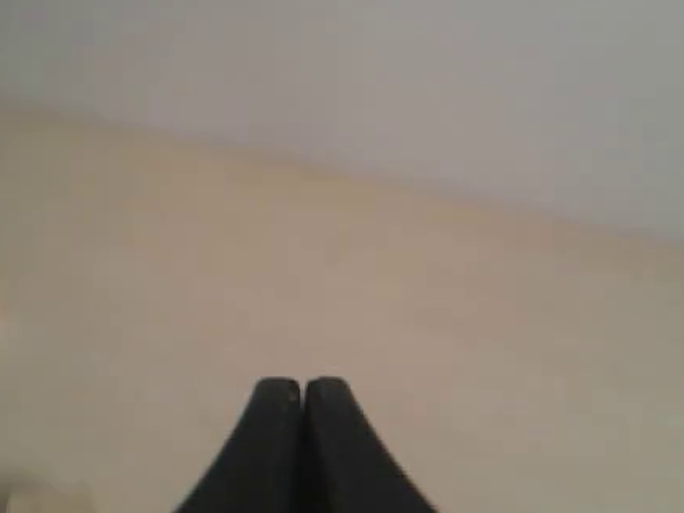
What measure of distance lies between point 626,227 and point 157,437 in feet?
1.294

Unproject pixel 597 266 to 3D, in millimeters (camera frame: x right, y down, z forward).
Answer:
(191, 7, 604)

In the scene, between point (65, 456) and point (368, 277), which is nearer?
point (65, 456)

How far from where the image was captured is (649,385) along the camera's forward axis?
533mm

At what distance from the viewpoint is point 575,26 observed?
51.2 cm

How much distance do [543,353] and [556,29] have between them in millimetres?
215

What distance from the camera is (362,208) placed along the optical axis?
2.044 feet

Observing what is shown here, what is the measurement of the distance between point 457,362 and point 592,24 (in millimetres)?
236

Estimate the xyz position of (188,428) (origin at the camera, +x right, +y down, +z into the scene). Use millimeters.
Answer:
(-93, 103, 471)

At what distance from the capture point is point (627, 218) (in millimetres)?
625

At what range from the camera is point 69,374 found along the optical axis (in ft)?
1.598

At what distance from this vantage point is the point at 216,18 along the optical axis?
57.4 cm

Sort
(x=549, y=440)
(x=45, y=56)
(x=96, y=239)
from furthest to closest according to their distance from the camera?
1. (x=45, y=56)
2. (x=96, y=239)
3. (x=549, y=440)

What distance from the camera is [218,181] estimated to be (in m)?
0.628

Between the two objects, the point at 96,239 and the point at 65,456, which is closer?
the point at 65,456

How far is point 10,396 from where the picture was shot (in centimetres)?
47.1

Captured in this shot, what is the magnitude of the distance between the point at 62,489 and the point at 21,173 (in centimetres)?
27.9

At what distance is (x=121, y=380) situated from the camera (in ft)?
1.601

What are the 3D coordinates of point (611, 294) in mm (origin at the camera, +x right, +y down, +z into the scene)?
(195, 27, 586)

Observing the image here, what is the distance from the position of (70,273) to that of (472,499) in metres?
0.304

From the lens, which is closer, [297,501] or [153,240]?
[297,501]

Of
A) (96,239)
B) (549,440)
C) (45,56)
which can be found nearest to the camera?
(549,440)
